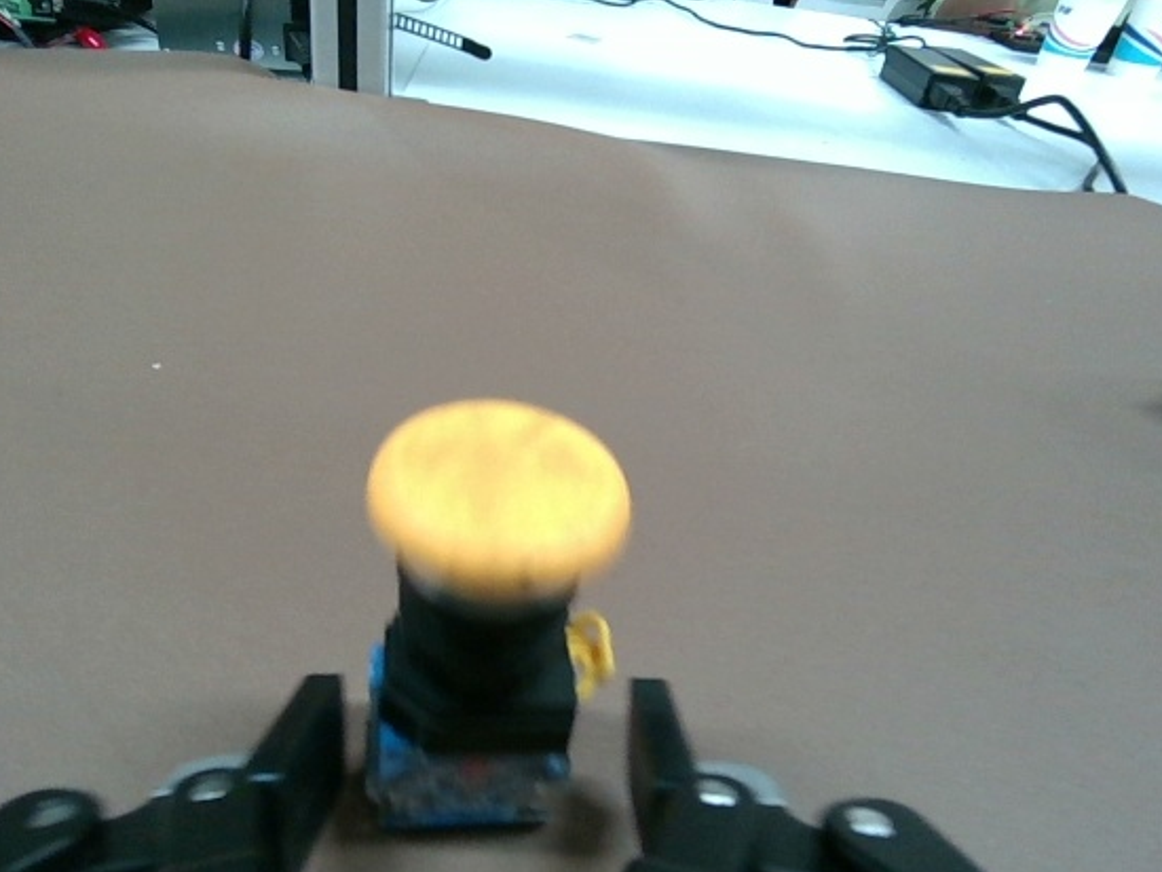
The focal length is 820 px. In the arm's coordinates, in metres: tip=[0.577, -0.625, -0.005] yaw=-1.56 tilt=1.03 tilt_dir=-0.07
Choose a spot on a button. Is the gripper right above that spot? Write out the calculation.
Button: pixel (495, 518)
Where the gripper would land: (485, 770)
Offset right in the picture ≈ -0.006 m
Offset up in the picture ≈ -0.010 m, after correcting for the viewing angle (in raw pixels, the point is above the landing spot)
Picture right, in the arm's axes = (cos(yaw), sin(yaw)) = (cos(-1.56), sin(-1.56)) = (0.011, -1.000)
Picture up, in the arm's axes = (-sin(yaw), cos(yaw)) = (1.000, 0.011)
Move = offset right · picture right + offset up · picture up = -0.006 · (0.011, -1.000) + (-0.010) · (1.000, 0.011) = (-0.010, 0.006) m
Goal = tip + move = (0.577, -0.625) + (-0.010, 0.006) = (0.567, -0.619) m
Distance to move = √((-0.010)² + 0.006²) = 0.012 m
Lined up (within 0.02 m)? 0.012 < 0.02, so yes
